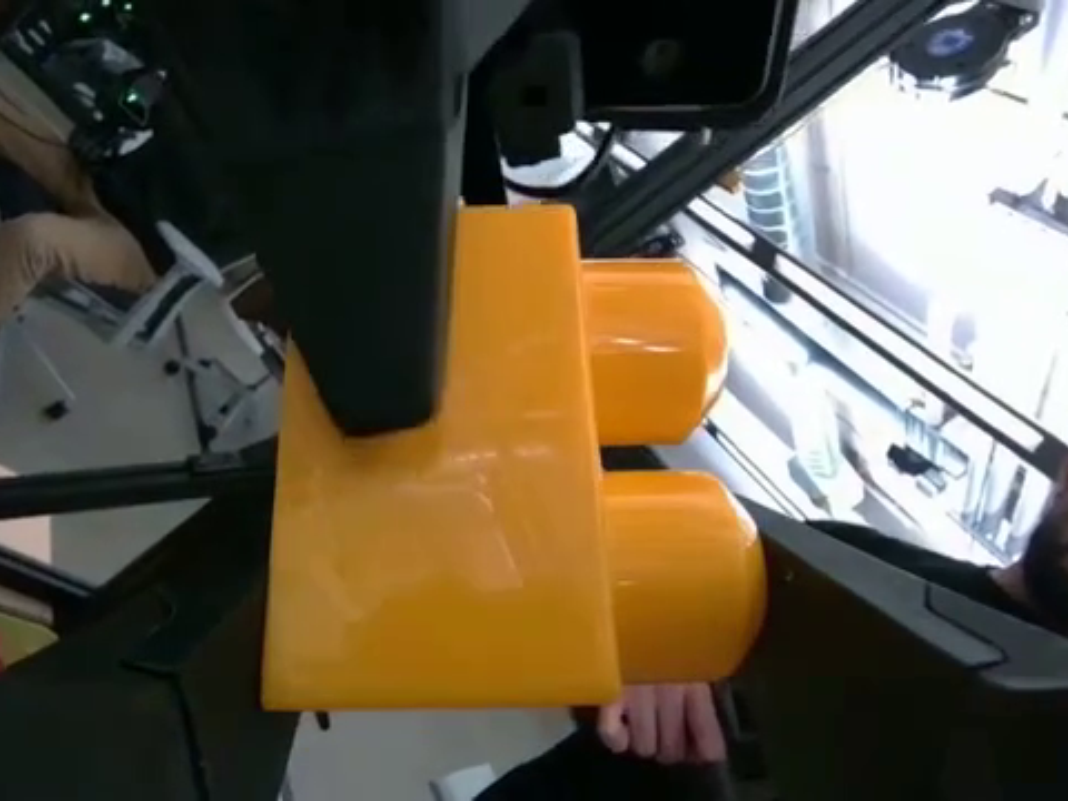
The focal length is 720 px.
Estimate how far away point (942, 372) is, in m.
2.481
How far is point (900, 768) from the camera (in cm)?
6.4
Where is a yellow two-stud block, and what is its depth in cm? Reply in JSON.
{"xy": [499, 577], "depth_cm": 8.4}
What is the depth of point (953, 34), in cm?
235.4
